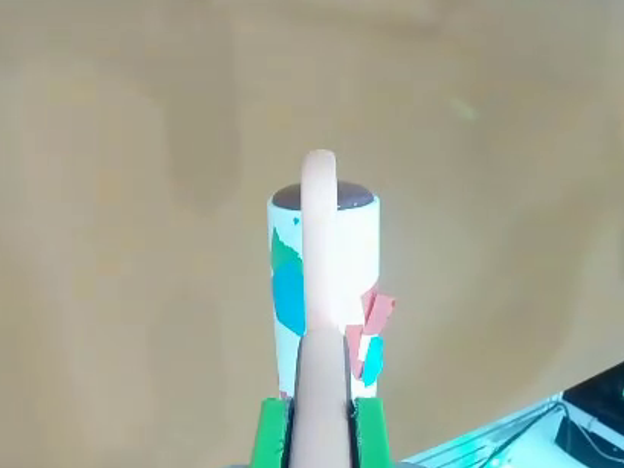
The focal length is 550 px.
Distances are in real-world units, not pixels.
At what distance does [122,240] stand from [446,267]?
0.31 meters

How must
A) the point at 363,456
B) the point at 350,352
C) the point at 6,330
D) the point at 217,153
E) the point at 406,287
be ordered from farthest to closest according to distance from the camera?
the point at 406,287, the point at 217,153, the point at 6,330, the point at 350,352, the point at 363,456

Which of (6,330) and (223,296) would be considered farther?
(223,296)

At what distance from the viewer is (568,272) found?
0.66 m

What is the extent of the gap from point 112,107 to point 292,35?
5.32 inches

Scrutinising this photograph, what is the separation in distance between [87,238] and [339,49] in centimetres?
22.3

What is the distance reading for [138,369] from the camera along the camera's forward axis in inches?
14.66

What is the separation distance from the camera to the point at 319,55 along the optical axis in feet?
1.28

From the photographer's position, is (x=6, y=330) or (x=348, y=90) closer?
(x=6, y=330)

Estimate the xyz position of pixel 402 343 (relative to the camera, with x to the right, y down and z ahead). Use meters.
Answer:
(0.086, 0.104, 0.516)

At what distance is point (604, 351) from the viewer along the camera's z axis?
0.81m

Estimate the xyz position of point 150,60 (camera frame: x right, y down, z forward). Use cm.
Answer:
(-10.0, -11.0, 32.5)

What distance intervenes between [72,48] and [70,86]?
0.02m

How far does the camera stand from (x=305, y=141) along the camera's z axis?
402 millimetres

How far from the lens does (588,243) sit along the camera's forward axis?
67.8cm

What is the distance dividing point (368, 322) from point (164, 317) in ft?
0.75

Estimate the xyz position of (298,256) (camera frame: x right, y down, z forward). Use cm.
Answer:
(-0.4, 0.7, 17.7)

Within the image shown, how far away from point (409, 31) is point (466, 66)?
74 millimetres

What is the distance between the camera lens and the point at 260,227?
39.9 cm

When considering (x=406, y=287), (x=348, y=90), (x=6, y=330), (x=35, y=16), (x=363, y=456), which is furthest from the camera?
(x=406, y=287)

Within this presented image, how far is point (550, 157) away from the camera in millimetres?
577

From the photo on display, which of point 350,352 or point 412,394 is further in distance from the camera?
point 412,394

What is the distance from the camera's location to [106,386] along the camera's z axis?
1.184ft
